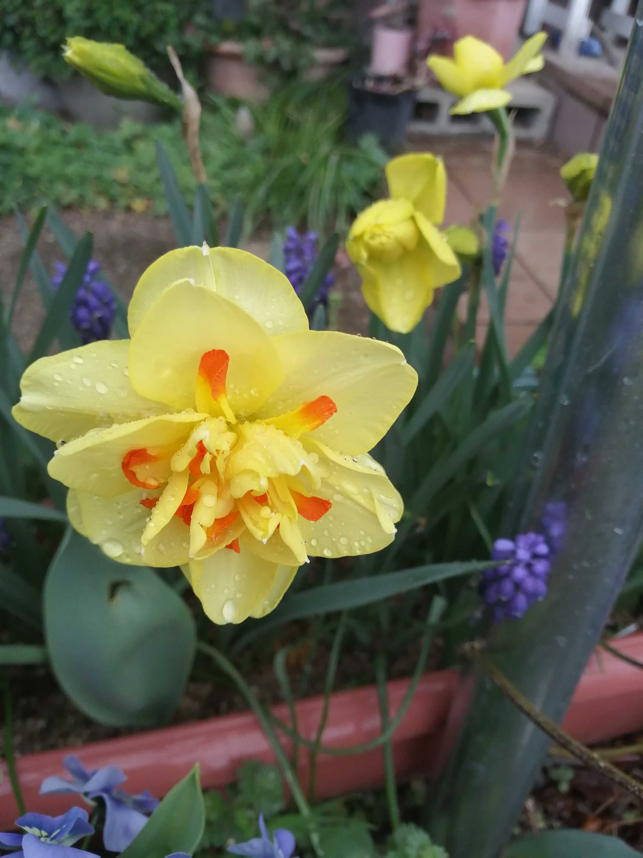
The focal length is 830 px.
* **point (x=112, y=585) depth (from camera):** 516 mm
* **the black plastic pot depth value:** 1864 mm
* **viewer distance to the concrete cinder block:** 2063 mm
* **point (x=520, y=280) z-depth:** 1423 mm
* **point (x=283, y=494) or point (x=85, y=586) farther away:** point (x=85, y=586)
